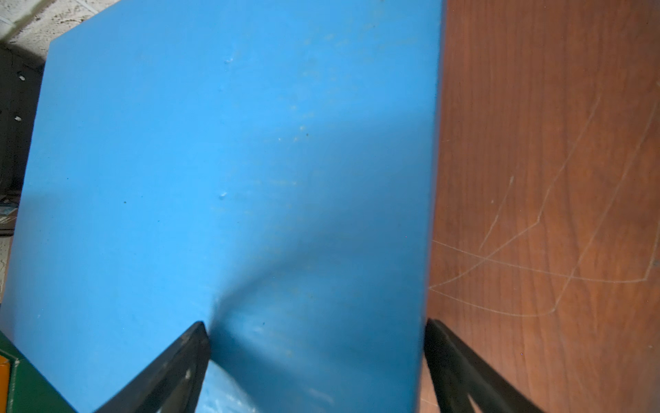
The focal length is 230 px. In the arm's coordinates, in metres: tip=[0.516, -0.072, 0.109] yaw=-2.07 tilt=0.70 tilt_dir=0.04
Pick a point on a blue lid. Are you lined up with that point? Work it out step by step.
Blue lid: pixel (232, 161)
Going straight down, the gripper lands at: (322, 336)
Offset right in the image ≈ -0.033 m
Offset up in the image ≈ 0.067 m
Image right, in the arm's axes = (cos(yaw), sin(yaw)) = (cos(-2.07), sin(-2.07)) = (-0.479, -0.878)
Image up, in the arm's axes = (-sin(yaw), cos(yaw)) = (0.878, -0.479)
Move = offset right × image right + offset up × image up = -0.033 × (-0.479, -0.878) + 0.067 × (0.878, -0.479) = (0.075, -0.003) m
Goal = tip + move = (0.516, -0.072) + (0.075, -0.003) = (0.591, -0.075) m
Distance to move = √(0.075² + (-0.003)²) = 0.075 m
Lined up (within 0.02 m)? 0.075 ≥ 0.02, so no
